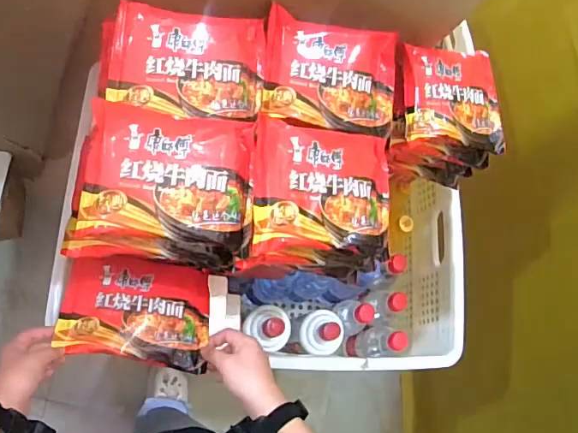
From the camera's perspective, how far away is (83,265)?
61.4 centimetres

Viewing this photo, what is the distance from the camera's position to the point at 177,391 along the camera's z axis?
1.28 m

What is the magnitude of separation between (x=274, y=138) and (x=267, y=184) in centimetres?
5.1

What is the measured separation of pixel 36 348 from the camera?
1.699 feet

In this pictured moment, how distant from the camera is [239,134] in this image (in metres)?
0.55

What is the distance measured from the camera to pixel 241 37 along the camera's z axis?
1.883ft

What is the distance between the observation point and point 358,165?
22.97 inches

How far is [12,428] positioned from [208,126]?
362 millimetres

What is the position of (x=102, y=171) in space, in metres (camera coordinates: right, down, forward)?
(-0.182, -0.043, 0.490)

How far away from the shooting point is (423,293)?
0.85 metres

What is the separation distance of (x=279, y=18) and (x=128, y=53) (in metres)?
0.18

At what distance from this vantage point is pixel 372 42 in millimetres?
621

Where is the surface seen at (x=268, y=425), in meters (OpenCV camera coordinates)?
(-0.009, 0.219, 0.526)

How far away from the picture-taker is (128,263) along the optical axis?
0.62 metres

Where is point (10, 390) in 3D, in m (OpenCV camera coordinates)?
(-0.258, 0.180, 0.444)
